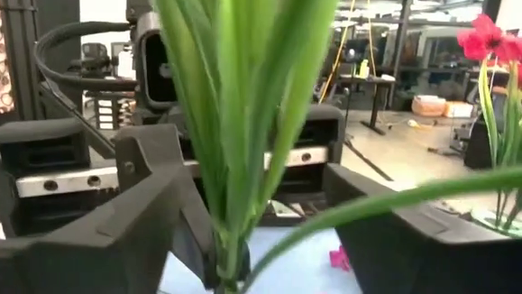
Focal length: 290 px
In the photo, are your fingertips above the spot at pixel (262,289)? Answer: yes
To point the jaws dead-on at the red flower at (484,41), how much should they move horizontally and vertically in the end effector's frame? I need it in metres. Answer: right: 0.192, up: 0.040
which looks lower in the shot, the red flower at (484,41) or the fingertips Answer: the fingertips
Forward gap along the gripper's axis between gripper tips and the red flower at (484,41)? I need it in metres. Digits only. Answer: 0.146
